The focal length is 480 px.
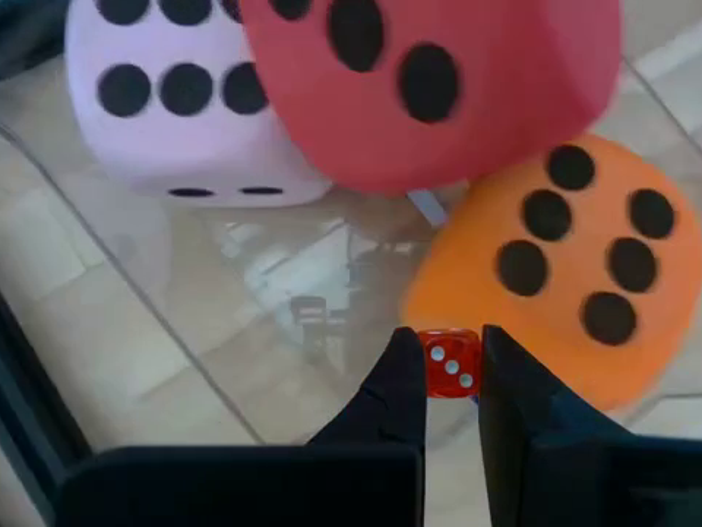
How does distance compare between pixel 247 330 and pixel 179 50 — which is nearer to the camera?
pixel 179 50

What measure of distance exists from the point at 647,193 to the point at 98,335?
0.262 m

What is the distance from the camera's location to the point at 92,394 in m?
0.256

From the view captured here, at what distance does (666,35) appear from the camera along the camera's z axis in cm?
25.0

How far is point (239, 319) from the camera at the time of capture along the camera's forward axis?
0.255 m

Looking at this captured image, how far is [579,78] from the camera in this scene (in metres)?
0.110

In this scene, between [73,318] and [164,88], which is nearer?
[164,88]

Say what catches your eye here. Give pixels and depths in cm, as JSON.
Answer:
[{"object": "tiny red die", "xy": [448, 363], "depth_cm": 9.4}]

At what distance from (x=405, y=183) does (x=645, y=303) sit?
0.088m

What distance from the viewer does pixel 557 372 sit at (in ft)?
0.475

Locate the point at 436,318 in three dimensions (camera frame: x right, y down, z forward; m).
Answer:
(0.030, 0.019, 0.163)

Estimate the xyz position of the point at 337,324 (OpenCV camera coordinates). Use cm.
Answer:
(-0.7, 3.2, 25.2)

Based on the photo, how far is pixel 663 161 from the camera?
9.78 inches

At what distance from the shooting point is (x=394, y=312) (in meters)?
0.251

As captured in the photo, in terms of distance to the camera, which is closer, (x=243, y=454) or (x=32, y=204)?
(x=243, y=454)

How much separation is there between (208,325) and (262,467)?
0.230m

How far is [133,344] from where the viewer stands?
0.256 m

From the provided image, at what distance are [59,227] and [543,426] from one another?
0.269m
